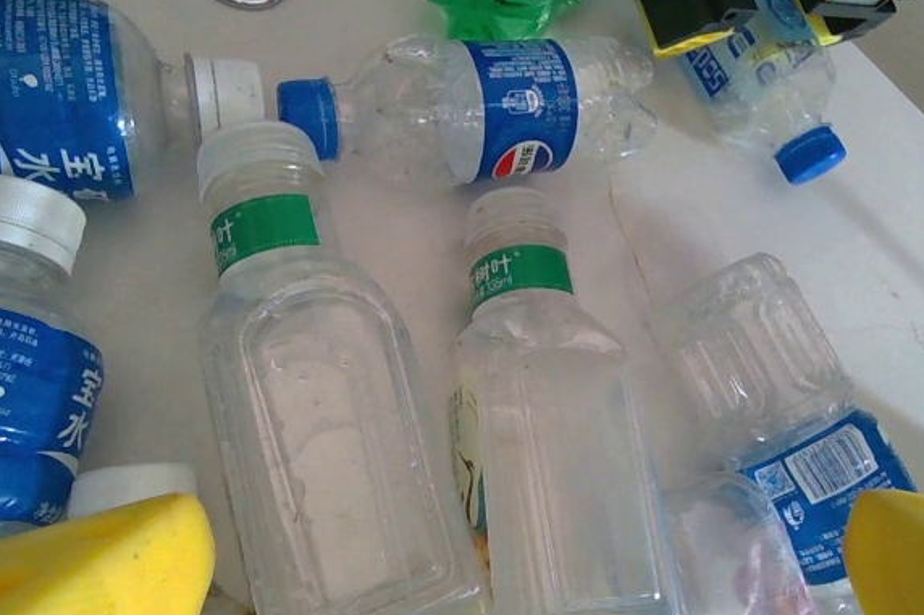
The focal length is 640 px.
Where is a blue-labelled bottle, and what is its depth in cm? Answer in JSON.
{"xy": [97, 113], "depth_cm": 18.0}
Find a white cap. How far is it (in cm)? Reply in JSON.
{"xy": [39, 218], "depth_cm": 17.2}
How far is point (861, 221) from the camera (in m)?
0.387
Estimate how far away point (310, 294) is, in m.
0.185
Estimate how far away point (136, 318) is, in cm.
21.3
